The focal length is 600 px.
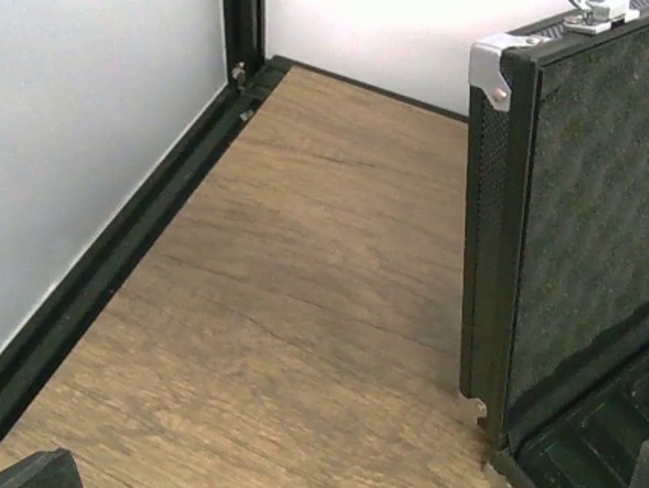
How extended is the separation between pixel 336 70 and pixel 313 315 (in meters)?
0.278

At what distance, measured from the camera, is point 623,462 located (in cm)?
33.0

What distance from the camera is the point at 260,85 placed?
559 mm

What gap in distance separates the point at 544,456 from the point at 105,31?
1.260ft

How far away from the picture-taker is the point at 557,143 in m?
0.234

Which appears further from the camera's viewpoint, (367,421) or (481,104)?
(367,421)

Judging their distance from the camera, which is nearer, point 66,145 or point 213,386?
point 213,386

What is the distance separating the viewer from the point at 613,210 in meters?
0.295

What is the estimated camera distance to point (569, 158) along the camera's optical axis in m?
0.249

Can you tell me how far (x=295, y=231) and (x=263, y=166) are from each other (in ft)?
0.233

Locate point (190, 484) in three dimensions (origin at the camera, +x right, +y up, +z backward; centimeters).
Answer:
(-7.2, -13.0, -32.1)

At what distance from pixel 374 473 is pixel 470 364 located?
0.295ft

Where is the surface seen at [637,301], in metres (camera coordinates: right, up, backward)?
(0.196, -0.036, -0.360)

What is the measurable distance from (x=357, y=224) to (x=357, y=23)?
19.7cm

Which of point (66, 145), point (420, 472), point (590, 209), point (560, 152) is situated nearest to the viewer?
point (560, 152)

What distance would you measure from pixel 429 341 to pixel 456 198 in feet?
0.439

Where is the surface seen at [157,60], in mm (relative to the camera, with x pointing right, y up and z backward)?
(-131, 144, -478)

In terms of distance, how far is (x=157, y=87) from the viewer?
0.491m

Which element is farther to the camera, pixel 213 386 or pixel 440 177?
pixel 440 177

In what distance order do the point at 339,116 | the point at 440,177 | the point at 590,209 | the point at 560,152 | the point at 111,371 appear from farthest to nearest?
the point at 339,116 > the point at 440,177 > the point at 111,371 > the point at 590,209 > the point at 560,152

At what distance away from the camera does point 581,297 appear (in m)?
0.314

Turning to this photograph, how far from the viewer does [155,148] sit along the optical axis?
1.710 ft

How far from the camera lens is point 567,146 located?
242 mm
